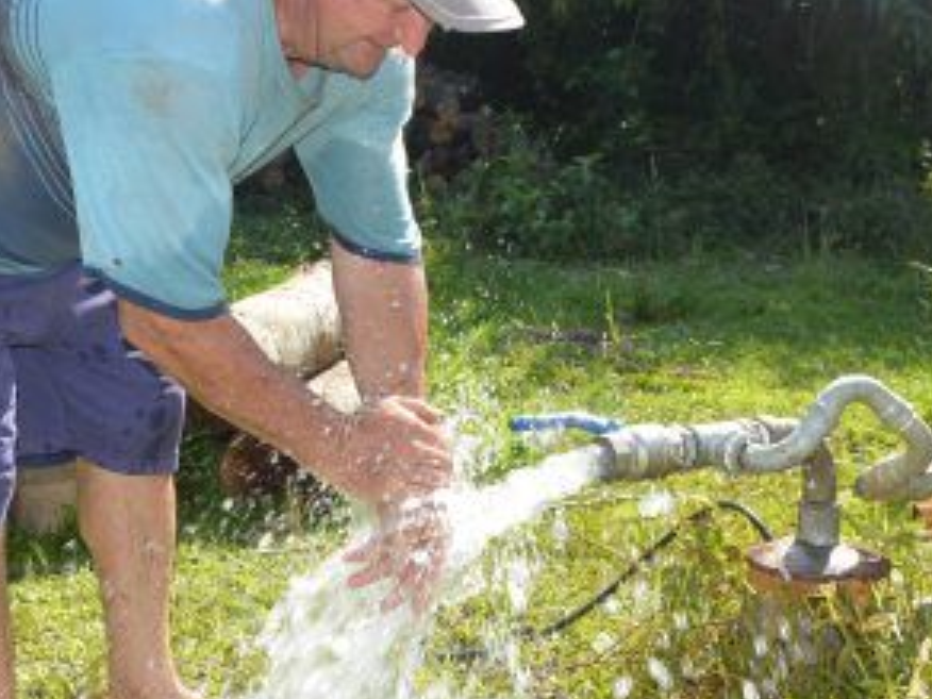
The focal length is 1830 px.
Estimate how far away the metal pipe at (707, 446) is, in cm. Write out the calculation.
Endpoints: (597, 441), (793, 429)
True size ≈ 29.8 cm
Size in pixels = √((793 − 597)² + (441 − 429)²) = 196 px
Distance = focal length × true size ÷ size in pixels = 1830 × 29.8 ÷ 196 = 278.2 cm
